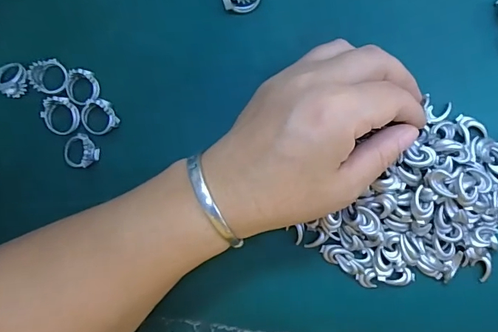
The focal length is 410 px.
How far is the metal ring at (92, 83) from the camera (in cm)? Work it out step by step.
Edges: (82, 68), (82, 105)
True size ≈ 2.3 cm
Apparent size = 105 - 68 = 37 px
Depth = focal length × true size / apparent size = 410 × 2.3 / 37 = 25.5 cm
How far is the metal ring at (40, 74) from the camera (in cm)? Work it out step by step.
Edges: (27, 76), (68, 76)
True size ≈ 2.6 cm
Apparent size = 68 - 27 = 41 px
Depth = focal length × true size / apparent size = 410 × 2.6 / 41 = 26.0 cm
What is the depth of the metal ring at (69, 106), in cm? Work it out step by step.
Edges: (40, 115), (80, 115)
True size ≈ 2.6 cm
Apparent size = 80 - 40 = 40 px
Depth = focal length × true size / apparent size = 410 × 2.6 / 40 = 26.6 cm
